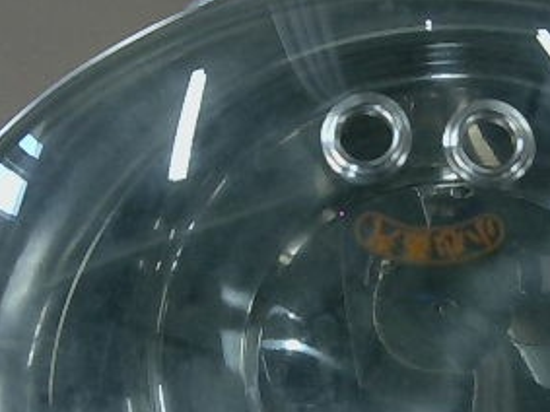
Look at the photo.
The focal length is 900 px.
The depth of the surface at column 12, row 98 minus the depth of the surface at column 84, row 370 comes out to 0.103 meters.
